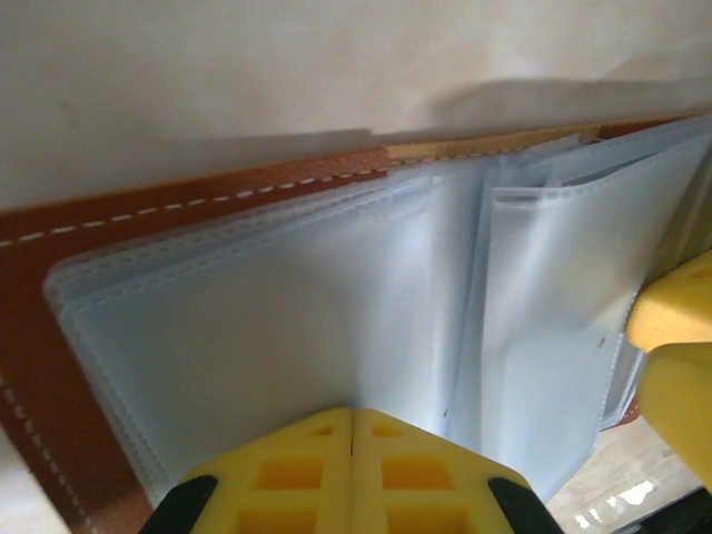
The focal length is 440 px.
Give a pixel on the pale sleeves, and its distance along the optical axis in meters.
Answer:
(278, 312), 0.072 meters

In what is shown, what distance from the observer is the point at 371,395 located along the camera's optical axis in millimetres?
92

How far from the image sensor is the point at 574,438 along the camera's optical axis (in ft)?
0.462

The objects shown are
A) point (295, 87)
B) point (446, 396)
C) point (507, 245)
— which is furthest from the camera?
point (446, 396)

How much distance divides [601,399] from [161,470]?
0.128m

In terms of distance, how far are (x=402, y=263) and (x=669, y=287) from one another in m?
0.075

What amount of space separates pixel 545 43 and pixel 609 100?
0.066 feet

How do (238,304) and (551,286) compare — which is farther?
(551,286)

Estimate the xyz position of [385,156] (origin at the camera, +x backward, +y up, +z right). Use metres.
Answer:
(-0.067, 0.018, 0.006)

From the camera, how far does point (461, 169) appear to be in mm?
73

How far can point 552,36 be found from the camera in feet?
0.223

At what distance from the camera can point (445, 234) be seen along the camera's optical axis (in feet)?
0.258

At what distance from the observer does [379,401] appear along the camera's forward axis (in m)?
0.094

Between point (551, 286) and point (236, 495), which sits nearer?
point (236, 495)

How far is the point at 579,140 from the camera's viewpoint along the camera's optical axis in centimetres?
8.0

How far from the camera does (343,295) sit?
0.076 meters

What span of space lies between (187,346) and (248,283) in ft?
0.046

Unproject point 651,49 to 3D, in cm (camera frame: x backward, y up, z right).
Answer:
(-7.6, 3.9, 5.3)
